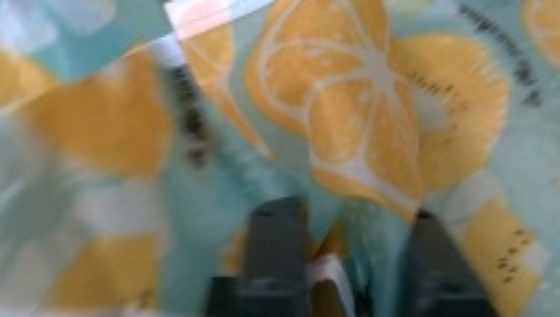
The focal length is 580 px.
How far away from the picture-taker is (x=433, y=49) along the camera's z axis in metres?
0.168

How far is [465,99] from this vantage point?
16.2 centimetres

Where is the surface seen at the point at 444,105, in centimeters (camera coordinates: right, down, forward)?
(4.5, -1.4, 16.0)

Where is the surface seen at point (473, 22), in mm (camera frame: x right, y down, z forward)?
(56, -39, 172)

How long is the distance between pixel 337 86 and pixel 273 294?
4.1cm

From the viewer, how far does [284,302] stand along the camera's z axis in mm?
73

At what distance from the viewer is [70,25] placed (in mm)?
168

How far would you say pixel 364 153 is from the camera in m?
0.095

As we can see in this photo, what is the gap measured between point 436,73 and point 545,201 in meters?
0.046

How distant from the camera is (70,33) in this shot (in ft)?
0.548

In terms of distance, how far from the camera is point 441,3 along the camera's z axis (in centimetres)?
17.4

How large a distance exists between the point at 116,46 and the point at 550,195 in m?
0.126

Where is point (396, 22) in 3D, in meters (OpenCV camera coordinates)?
(0.034, -0.039, 0.172)

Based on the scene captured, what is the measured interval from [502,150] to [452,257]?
8.8 centimetres

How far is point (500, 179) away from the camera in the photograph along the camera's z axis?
0.152 m

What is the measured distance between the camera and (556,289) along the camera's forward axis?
0.136 meters
